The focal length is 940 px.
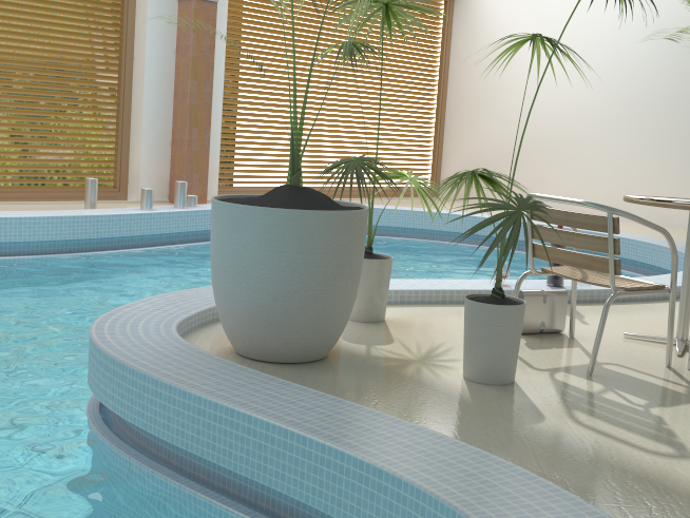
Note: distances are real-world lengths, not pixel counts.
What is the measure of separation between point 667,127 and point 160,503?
979 cm

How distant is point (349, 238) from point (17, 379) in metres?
1.70

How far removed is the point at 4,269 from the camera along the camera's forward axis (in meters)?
6.98

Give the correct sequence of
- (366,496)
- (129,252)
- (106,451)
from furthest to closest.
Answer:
1. (129,252)
2. (106,451)
3. (366,496)

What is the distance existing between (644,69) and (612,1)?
39.4 inches

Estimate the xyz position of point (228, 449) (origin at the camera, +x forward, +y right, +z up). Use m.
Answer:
(2.99, -0.37, -0.60)

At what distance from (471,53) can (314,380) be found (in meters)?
10.5

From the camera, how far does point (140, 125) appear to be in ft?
32.5

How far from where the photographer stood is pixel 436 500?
2.36 metres

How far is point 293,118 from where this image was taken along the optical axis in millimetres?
3851

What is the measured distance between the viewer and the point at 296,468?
9.14ft

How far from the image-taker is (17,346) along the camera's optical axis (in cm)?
483

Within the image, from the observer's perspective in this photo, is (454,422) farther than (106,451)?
No

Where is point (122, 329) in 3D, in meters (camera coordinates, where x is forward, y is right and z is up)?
(3.89, -0.92, -0.29)

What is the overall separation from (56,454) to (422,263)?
18.8 ft

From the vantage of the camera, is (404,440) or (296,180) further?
(296,180)

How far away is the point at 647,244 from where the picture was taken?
29.0 ft

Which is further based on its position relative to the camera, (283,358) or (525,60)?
(525,60)

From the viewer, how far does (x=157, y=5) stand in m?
9.81

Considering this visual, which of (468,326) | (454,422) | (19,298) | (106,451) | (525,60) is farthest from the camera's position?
(525,60)

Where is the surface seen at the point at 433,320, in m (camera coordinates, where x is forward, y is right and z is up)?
(4.91, 0.46, -0.32)

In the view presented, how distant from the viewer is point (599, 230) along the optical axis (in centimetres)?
401

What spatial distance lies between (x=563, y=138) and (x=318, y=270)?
30.8 feet
